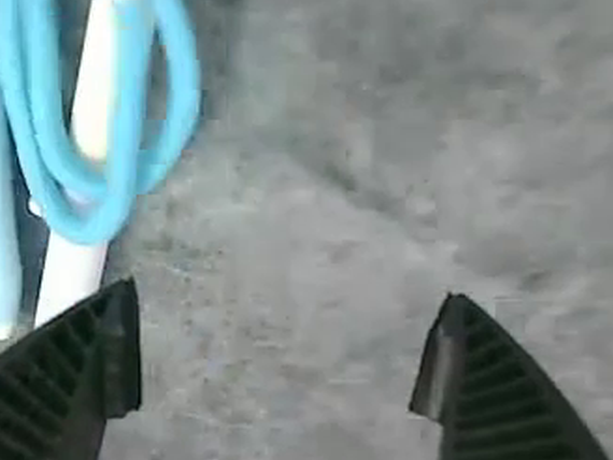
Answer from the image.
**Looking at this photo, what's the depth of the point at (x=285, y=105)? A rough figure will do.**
16 cm

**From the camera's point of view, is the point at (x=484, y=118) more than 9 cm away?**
Yes

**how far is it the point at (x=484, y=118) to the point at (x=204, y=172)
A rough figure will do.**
6 cm

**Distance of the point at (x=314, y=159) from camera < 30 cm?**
Yes

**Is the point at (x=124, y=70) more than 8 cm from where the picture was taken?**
Yes

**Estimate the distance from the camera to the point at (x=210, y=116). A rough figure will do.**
16 cm

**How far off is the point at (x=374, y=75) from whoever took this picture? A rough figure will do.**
16 cm

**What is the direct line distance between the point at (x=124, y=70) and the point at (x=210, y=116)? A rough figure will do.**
2 cm

